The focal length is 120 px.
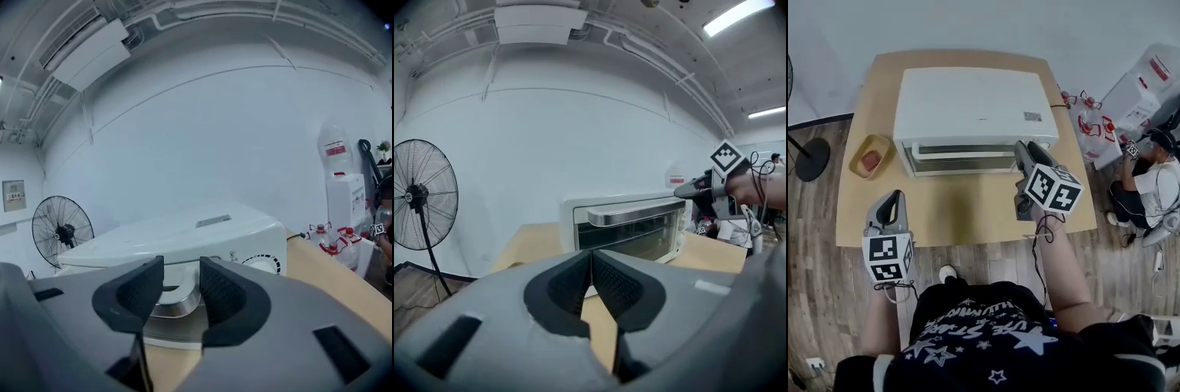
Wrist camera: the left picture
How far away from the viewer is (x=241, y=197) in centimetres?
95.7

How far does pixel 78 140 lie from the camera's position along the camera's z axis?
1.125 meters

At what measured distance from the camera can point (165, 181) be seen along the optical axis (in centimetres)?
101.5

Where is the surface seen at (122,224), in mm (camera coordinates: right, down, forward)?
(-772, 302, 1096)

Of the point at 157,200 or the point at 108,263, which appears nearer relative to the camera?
the point at 108,263

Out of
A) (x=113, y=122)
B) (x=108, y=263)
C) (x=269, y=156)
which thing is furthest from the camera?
(x=113, y=122)

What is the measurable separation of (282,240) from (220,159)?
92.0 centimetres

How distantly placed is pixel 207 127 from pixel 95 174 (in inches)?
52.51

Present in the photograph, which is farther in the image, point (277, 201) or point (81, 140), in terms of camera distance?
point (81, 140)

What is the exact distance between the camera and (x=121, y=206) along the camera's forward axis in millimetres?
1084

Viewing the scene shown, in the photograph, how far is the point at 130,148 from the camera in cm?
103.8

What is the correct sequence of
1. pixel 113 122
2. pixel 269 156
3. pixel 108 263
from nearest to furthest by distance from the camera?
pixel 108 263 → pixel 269 156 → pixel 113 122

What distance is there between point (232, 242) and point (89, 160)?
68.47 inches

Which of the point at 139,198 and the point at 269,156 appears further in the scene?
the point at 139,198

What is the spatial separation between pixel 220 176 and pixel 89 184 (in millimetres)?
1497

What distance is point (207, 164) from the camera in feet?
3.173

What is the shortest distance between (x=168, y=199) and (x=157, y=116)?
800 millimetres

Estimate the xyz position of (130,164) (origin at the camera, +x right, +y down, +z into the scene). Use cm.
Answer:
(-62.8, -31.6, 104.4)

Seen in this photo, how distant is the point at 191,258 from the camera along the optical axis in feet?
0.378

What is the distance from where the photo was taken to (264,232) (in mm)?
108

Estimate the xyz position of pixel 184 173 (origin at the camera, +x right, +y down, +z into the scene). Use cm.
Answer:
(-9.8, -19.4, 99.2)

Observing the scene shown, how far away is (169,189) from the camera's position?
1.015 m

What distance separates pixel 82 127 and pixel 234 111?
6.305 feet
